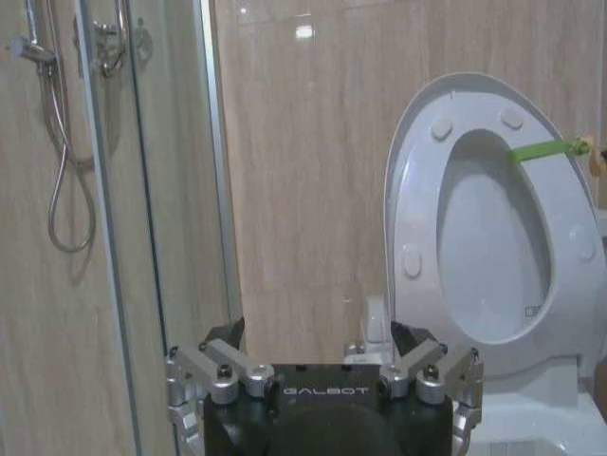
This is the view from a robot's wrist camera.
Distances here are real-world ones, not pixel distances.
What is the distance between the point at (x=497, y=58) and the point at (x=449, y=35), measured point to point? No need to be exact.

Approximately 144 mm.

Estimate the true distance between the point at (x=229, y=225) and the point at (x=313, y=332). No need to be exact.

Approximately 343 mm.

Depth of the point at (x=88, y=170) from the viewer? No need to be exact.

Approximately 945 mm.

